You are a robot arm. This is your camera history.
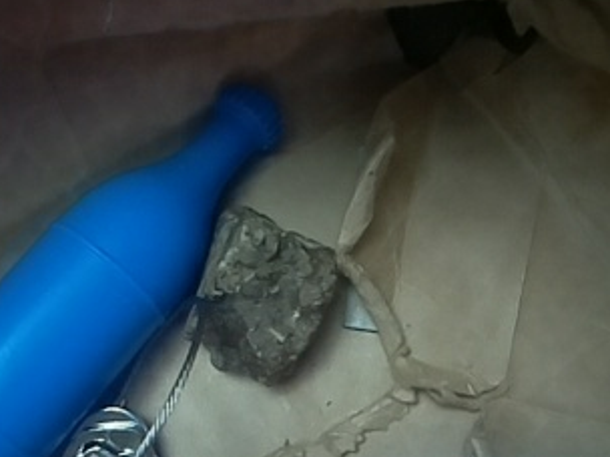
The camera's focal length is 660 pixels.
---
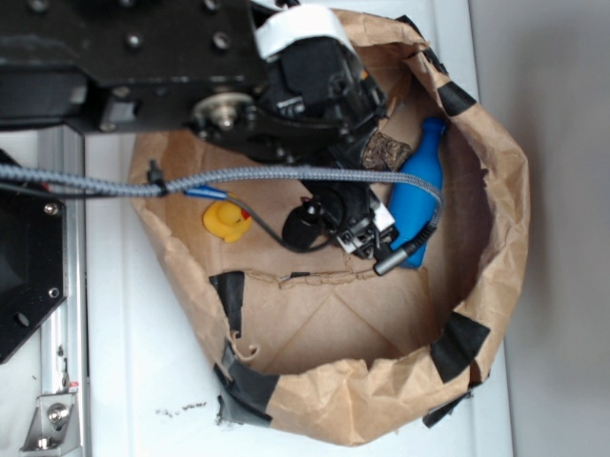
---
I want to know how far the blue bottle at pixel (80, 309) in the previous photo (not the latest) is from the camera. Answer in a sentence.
The blue bottle at pixel (80, 309) in the previous photo (not the latest) lies at roughly 12.9 centimeters from the camera.

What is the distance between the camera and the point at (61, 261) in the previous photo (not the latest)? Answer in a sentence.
The z-distance from the camera to the point at (61, 261) in the previous photo (not the latest) is 13.1 centimeters.

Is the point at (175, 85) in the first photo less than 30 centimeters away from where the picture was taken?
yes

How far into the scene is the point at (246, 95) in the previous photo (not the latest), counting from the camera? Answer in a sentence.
The estimated depth of the point at (246, 95) in the previous photo (not the latest) from the camera is 16.5 centimeters.

